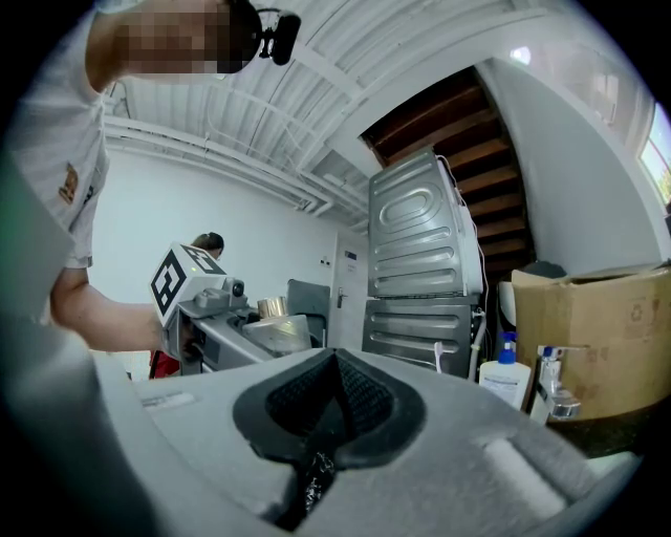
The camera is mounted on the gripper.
Operator: In this picture, how far from the camera is the spot at (x=347, y=237) in centimetres?
Robot: 311 cm
Operator: Give me the depth of the spot at (x=320, y=180). [centimetres]
Robot: 194 cm
Operator: Let me know how far beyond the spot at (x=350, y=367) the spot at (x=297, y=287) sits along the viewing direction. [centimetres]
Robot: 189 cm
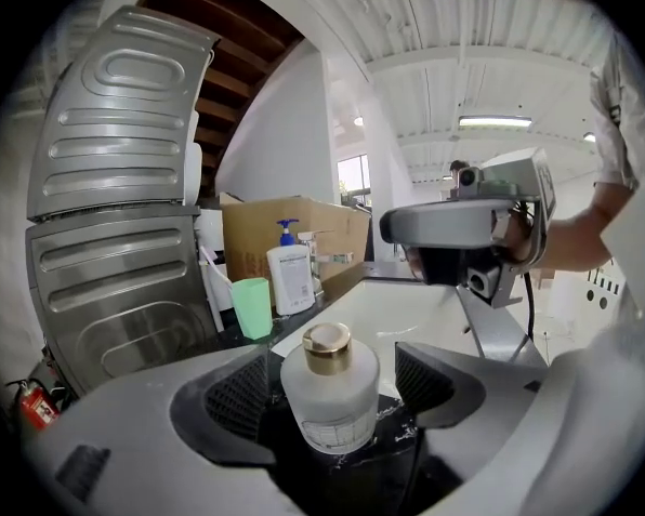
Operator: In this picture, how far from the camera is the spot at (x=270, y=169) in centimetres?
Robot: 129 cm
Operator: Give me the depth of the spot at (x=258, y=326). [centimetres]
Robot: 26 cm
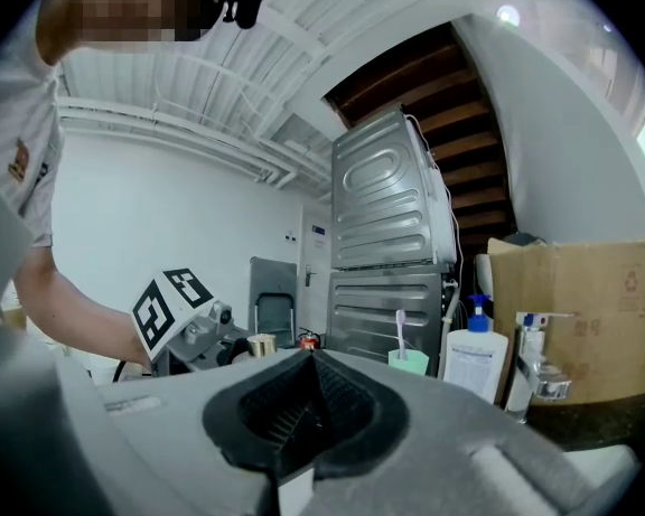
Operator: In this picture, how far from the camera is the spot at (x=438, y=240) in centimetres?
Robot: 56 cm
Operator: Give me the depth of the spot at (x=212, y=163). [centimetres]
Robot: 178 cm
